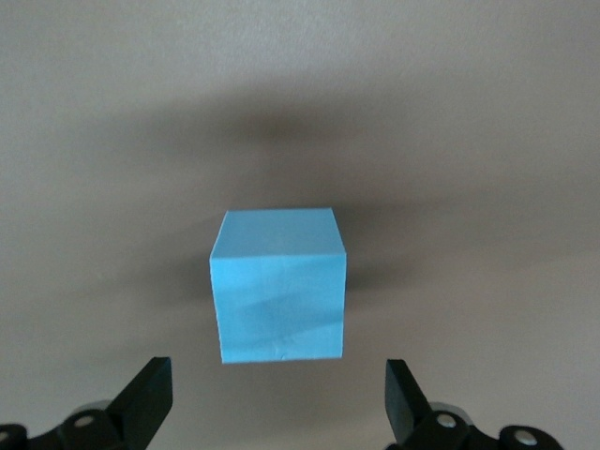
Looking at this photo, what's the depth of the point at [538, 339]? Relative to the camera, the point at [538, 339] sits at a depth of 27 centimeters.
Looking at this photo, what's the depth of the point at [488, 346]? Relative to the camera, the point at [488, 346] sits at a depth of 27 centimeters.
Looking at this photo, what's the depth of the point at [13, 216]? Relative to the camera, the point at [13, 216] sits at a depth of 20 centimeters.
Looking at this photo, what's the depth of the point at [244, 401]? Relative to the camera, the point at [244, 401] sits at a depth of 27 centimeters.
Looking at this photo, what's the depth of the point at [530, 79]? Relative to the camera, the point at [530, 79] sits at a depth of 19 centimeters.
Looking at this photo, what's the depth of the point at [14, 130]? Relative to the camera, the point at [14, 130] sits at a depth of 18 centimeters.
